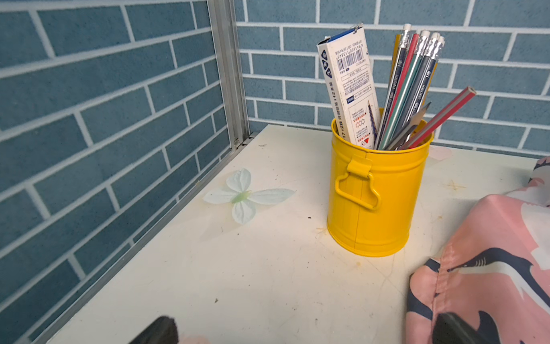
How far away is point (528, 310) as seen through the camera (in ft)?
0.534

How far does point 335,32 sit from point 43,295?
0.481 metres

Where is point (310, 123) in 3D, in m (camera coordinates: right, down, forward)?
(0.073, -0.091, 0.530)

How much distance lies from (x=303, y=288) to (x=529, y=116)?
421 millimetres

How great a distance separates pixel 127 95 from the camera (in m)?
0.346

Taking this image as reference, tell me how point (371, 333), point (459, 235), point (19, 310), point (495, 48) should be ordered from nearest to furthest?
point (371, 333)
point (459, 235)
point (19, 310)
point (495, 48)

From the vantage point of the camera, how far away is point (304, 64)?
478mm

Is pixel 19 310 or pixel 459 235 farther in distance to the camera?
pixel 19 310

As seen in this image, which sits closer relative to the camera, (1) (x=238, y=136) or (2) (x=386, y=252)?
(2) (x=386, y=252)

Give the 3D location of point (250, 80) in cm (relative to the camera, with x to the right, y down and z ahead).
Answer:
(-4.7, -17.0, 54.2)

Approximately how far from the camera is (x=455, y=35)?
36.0 centimetres

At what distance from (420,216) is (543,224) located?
0.109 metres

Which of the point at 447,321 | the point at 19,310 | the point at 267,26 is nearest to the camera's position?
the point at 447,321

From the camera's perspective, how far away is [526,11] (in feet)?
1.026

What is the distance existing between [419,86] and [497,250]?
0.140 meters

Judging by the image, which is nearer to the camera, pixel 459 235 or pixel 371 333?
pixel 371 333

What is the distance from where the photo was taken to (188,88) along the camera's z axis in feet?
1.440

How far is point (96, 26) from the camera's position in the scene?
301 millimetres

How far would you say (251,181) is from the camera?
382 mm

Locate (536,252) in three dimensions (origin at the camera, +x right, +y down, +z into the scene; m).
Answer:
(0.230, 0.067, 0.213)

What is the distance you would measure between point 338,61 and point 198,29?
299 millimetres

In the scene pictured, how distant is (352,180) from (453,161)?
0.845 feet

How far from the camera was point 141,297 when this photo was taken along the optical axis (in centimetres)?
26.2
